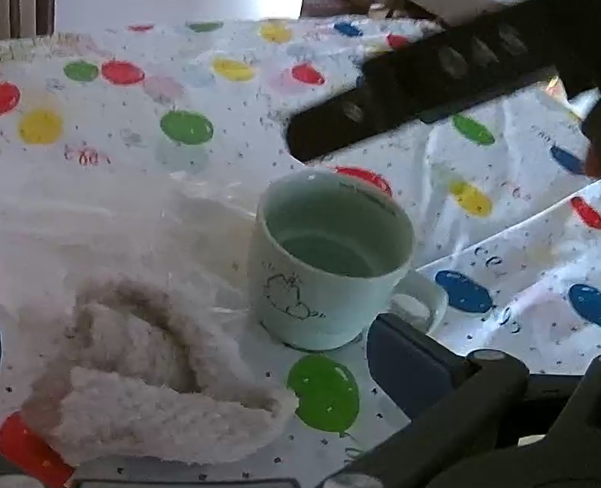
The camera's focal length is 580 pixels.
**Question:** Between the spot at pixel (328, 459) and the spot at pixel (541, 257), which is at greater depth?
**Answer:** spot at pixel (541, 257)

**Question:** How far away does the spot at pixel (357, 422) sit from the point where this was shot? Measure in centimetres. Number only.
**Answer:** 30

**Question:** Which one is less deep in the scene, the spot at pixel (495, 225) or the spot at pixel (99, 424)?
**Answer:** spot at pixel (99, 424)

